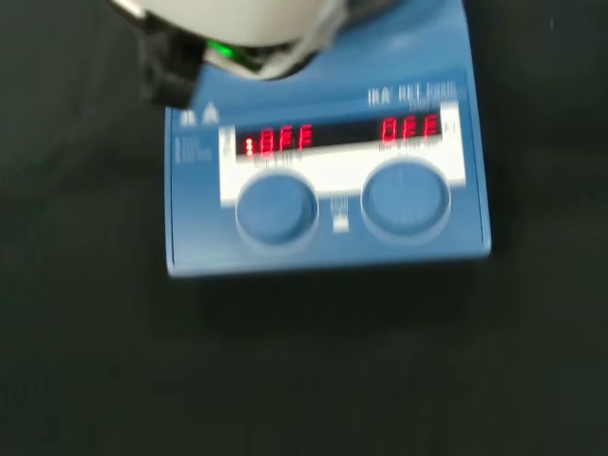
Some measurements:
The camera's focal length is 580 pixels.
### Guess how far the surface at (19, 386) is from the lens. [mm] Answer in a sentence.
In camera coordinates, the surface at (19, 386) has a depth of 295 millimeters.

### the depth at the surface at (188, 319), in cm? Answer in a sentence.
The range from the camera to the surface at (188, 319) is 29.9 centimeters.

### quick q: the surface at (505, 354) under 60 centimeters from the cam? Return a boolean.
true

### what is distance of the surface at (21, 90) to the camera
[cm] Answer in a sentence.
From the viewpoint of this photo, the surface at (21, 90) is 40.1 centimeters away.

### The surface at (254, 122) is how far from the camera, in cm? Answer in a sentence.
The surface at (254, 122) sits 29.4 centimeters from the camera.

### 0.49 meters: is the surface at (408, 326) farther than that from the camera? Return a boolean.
false

